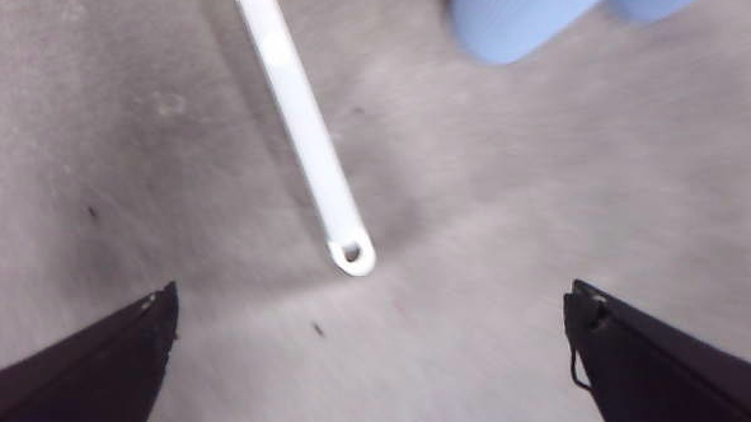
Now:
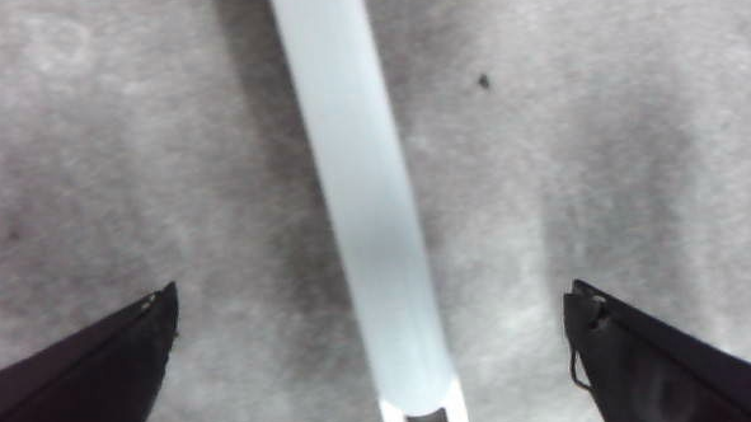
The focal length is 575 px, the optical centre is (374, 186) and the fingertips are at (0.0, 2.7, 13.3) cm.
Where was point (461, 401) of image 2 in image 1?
[368, 239]
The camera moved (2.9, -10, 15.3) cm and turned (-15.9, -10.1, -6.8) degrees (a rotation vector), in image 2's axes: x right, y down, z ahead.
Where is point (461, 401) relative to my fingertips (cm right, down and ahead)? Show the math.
In image 1: (368, 239)
Lens distortion: small
With the camera's turn undone = (368, 239) rotated by (15.9, 10.1, 6.8) degrees = (475, 83)
Shift in y = 83 - 401 = -318 px
Pixels from centre = 83 - 186 = -103 px
Depth = (focal length * move down - pixels from centre * move ahead) / shift = (575 * (-10) - (-103) * 15.3) / (-318) = (-5750 - (-1575.9)) / (-318) = -4174.1 / (-318) = 13.1 cm
Right of the camera = (x - centre x) * depth / focal length = (461 - 374) * 13.1 / 575 = 2.0 cm
Down from the camera = (y - centre y) * depth / focal length = (401 - 186) * 13.1 / 575 = 4.9 cm
Offset = (right, down, depth) - fingertips = (2.0, 4.9, 13.1) - (0.0, 2.7, 13.3) = (2.0, 2.2, -0.2) cm
Would the fingertips close on that exact spot? no
